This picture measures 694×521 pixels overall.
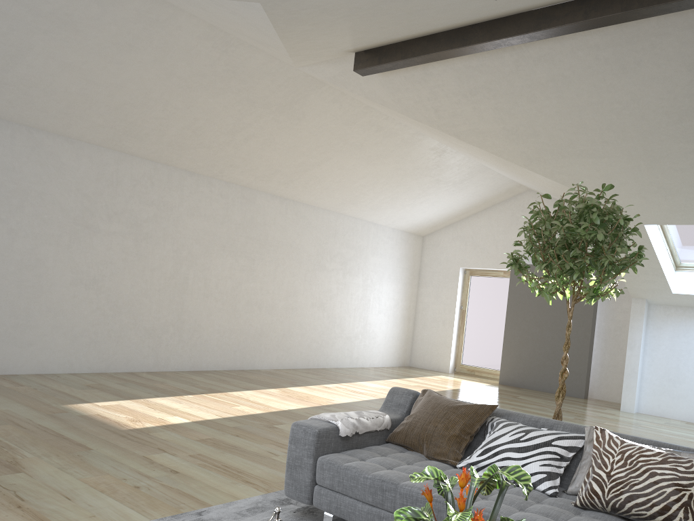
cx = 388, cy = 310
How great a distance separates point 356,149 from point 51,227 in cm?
404

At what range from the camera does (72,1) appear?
516cm

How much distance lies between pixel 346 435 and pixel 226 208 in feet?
21.0

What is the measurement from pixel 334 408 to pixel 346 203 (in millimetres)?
4649

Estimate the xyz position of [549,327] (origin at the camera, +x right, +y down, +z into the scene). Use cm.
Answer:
(283, 31, 1061)

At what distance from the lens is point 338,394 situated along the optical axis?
7.81 meters

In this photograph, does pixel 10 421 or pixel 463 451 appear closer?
pixel 463 451

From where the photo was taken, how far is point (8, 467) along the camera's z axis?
3.59 meters

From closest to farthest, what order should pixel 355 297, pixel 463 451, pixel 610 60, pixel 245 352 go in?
pixel 463 451
pixel 610 60
pixel 245 352
pixel 355 297

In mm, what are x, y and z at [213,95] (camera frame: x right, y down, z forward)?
(-1967, -2419, 6769)

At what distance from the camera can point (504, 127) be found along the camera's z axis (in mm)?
6347

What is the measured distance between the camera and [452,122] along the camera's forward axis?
657cm

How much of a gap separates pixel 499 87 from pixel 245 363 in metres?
5.65

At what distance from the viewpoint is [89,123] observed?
684 cm

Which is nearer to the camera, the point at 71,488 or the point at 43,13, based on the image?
the point at 71,488

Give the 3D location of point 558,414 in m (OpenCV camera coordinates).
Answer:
(1.00, 0.62, 3.56)

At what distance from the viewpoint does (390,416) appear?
3558 millimetres

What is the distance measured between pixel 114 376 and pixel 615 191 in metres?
6.30

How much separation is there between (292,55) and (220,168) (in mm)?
3160

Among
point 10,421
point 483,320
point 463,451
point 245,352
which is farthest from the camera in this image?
point 483,320

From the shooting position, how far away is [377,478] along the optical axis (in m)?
2.77

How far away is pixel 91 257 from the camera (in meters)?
7.34

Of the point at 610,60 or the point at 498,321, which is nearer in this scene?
the point at 610,60
